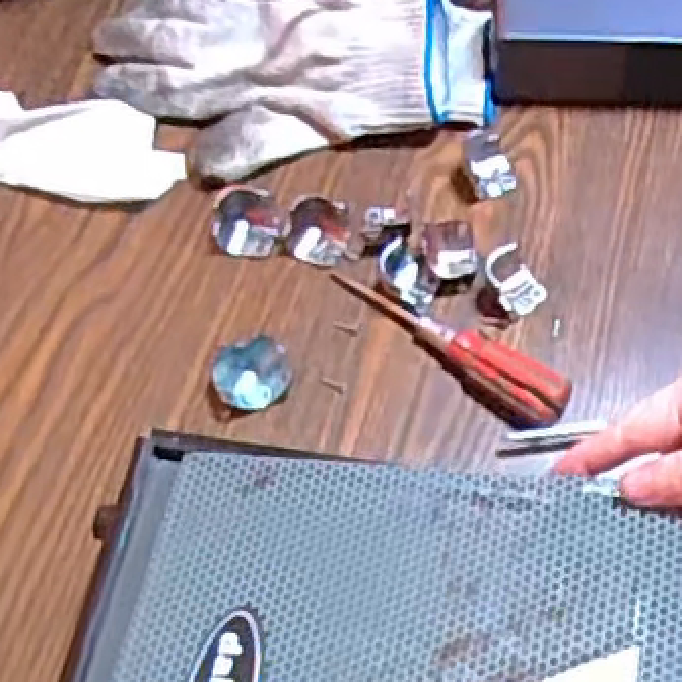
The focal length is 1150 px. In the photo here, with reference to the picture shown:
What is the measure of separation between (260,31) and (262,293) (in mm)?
154

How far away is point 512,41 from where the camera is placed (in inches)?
23.92

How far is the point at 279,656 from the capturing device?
0.407 metres

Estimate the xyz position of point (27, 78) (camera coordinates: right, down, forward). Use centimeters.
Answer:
(-17.3, -14.9, 68.4)

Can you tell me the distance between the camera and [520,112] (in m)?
0.639

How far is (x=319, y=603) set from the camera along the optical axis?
16.24 inches

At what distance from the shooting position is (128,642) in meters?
0.432

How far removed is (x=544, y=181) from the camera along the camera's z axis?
616mm

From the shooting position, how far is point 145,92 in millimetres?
654

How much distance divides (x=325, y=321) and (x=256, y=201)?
0.073m

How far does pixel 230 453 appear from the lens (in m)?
0.456

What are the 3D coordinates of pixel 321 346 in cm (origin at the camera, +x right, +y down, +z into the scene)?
(-0.8, 0.2, 58.9)

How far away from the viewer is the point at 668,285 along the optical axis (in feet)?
1.907

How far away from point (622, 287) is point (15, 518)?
0.309 meters

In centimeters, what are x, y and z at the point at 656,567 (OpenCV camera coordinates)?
(10.6, 7.7, 37.8)

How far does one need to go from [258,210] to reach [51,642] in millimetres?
228

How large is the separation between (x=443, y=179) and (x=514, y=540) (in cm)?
27.7

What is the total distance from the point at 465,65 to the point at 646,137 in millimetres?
110
